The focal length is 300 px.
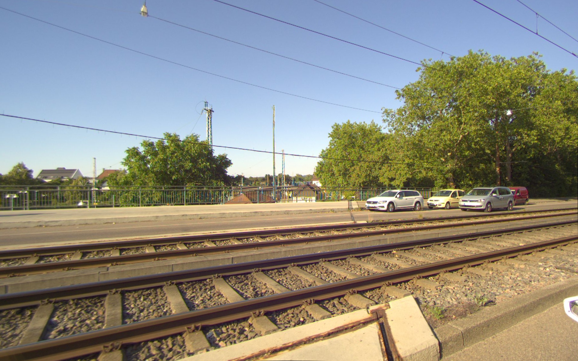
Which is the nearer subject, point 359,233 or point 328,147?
point 359,233

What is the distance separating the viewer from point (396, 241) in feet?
21.8

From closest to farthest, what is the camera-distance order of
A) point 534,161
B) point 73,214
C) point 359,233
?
point 359,233 < point 73,214 < point 534,161

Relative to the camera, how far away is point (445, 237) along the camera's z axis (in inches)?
296

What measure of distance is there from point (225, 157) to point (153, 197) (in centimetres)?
656

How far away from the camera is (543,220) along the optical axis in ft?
34.8

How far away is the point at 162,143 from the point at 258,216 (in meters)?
14.1

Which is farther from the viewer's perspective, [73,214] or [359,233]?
[73,214]

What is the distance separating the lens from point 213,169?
84.3 feet

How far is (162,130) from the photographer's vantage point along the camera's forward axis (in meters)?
24.4

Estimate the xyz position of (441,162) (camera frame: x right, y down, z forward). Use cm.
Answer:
(1708, -221, 3359)

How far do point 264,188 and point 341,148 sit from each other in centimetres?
4372

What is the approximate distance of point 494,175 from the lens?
132ft

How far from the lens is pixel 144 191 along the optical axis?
2241 cm

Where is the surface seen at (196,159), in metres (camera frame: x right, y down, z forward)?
(-7.09, -1.68, 22.25)

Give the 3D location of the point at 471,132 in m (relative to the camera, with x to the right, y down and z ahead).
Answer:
(20.22, -5.43, 33.27)

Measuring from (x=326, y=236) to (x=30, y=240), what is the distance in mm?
7860

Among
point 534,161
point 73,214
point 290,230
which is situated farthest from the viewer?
point 534,161

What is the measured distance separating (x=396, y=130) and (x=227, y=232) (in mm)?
32304

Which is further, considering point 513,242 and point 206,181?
point 206,181

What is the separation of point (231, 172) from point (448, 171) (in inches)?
1013

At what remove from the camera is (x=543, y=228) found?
953 cm

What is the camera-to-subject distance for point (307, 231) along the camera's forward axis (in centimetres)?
860
